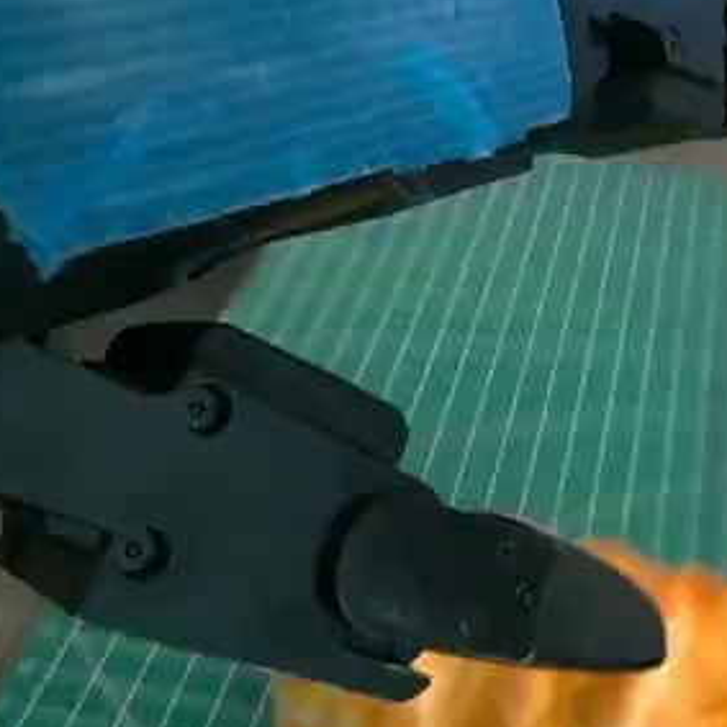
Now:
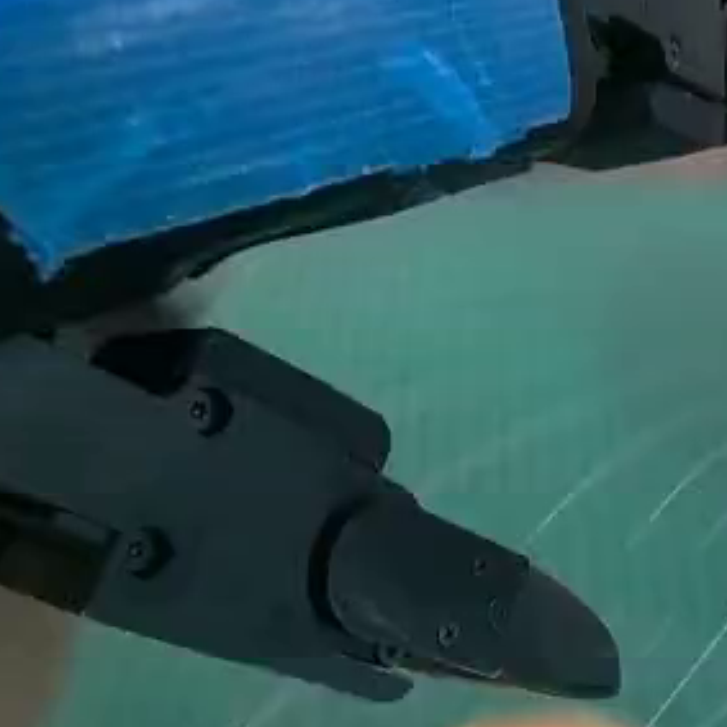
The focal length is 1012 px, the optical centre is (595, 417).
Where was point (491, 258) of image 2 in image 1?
[625, 258]
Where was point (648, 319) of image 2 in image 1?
out of view
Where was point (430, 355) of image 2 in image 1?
[530, 373]
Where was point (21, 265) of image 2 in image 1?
on the gripper
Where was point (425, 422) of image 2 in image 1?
[509, 463]
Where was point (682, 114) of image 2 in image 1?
on the gripper
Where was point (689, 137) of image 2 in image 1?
on the gripper
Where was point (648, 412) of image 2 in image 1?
out of view
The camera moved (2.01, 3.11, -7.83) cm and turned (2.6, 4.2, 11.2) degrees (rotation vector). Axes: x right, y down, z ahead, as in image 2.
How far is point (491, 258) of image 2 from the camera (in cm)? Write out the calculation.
Same point in image 1: (625, 258)
Lens distortion: small
With the camera's turn undone = (625, 258) rotated by (-2.6, -4.2, -11.2) degrees = (524, 309)
Shift in y = 309 - 258 = 51 px
Pixels from centre = 309 - 417 = -108 px
Depth = (focal length × move down - pixels from centre × move ahead) / shift = (1012 × 3.11 - (-108) × (-7.83)) / 51 = (3147.32 - 845.64) / 51 = 2301.68 / 51 = 45.1 cm
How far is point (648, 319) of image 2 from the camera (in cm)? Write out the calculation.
Same point in image 1: out of view, so can't triangulate
Depth by eye ≈ 42.0 cm
